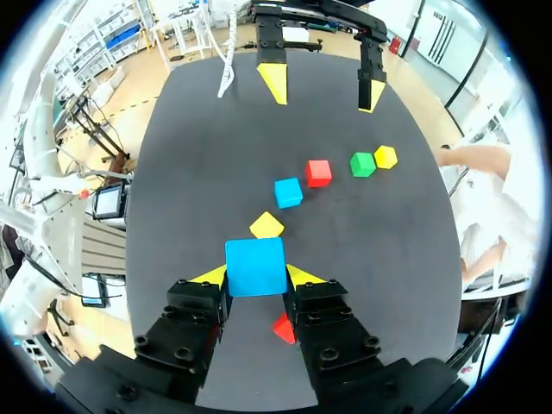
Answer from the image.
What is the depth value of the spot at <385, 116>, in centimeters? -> 33.1 cm
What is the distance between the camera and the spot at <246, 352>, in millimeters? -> 185 mm
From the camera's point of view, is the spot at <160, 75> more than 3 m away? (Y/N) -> N
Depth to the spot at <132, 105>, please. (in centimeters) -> 147.8 cm
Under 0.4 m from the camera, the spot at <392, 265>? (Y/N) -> Y
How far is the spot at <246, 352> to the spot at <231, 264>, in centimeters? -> 20.1 cm
